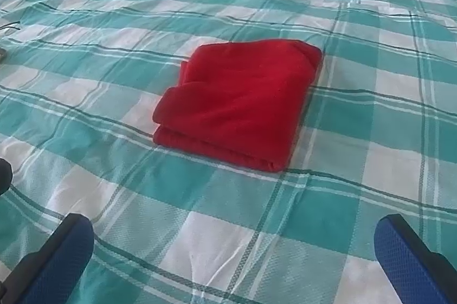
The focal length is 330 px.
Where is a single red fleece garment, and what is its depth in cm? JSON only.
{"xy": [244, 101], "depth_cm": 43.3}
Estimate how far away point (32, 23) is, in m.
0.79
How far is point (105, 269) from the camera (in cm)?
29.6
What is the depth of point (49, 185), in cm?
38.3
